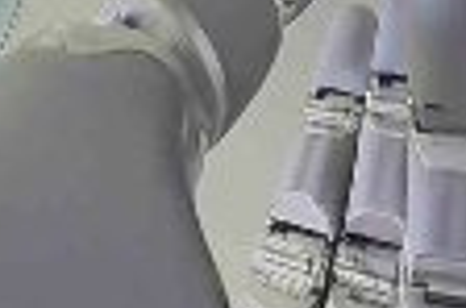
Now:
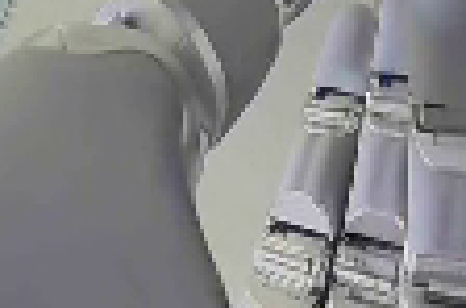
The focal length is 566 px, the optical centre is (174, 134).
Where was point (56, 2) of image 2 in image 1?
[61, 0]
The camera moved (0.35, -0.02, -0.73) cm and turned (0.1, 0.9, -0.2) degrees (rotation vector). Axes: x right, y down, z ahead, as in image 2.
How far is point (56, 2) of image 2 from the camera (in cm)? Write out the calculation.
Match in image 1: (61, 0)
Lens distortion: too large to triangulate
Depth by eye ≈ 135.1 cm
